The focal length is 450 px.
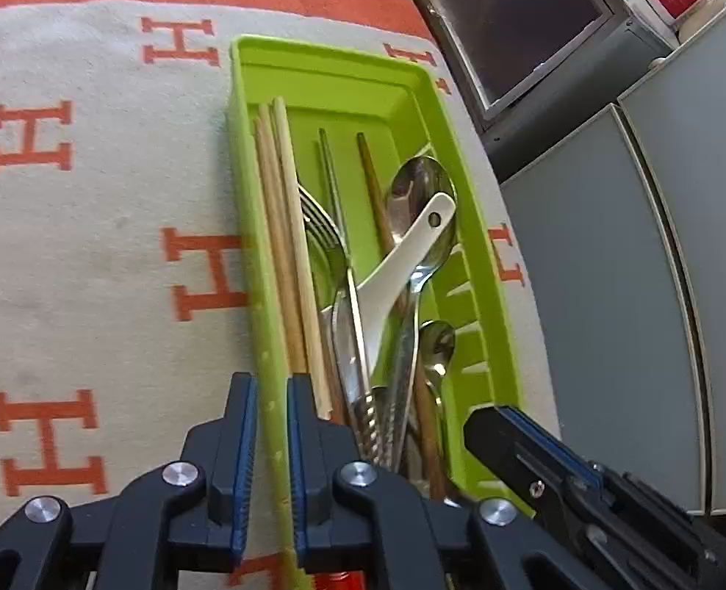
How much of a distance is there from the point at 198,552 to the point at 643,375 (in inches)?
23.33

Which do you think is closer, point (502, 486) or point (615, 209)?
point (502, 486)

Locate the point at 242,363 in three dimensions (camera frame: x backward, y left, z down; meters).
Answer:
(-0.192, 0.052, 0.030)

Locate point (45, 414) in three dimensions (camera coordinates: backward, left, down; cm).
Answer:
(-14.6, 12.6, 5.2)

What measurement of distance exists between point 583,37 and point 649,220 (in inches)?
10.49

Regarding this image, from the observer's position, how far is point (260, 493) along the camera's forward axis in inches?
7.08

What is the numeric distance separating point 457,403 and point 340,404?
0.07 metres

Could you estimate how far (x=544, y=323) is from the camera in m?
0.65

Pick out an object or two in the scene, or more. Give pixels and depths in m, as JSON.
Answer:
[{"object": "lime green utensil tray", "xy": [362, 85], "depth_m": 0.239}, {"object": "white ceramic spoon", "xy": [399, 272], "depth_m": 0.212}, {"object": "fork", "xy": [322, 236], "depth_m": 0.209}]

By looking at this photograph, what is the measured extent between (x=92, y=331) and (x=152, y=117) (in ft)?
0.38

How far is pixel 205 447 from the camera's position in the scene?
8.7 cm

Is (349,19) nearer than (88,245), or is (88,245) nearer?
(88,245)

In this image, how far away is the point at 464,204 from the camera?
0.23 metres

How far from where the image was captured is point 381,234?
0.24 meters

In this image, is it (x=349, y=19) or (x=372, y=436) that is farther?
(x=349, y=19)

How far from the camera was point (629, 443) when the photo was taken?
511 millimetres

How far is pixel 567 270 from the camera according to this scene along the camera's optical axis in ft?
2.02

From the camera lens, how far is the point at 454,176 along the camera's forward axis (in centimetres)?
23.0
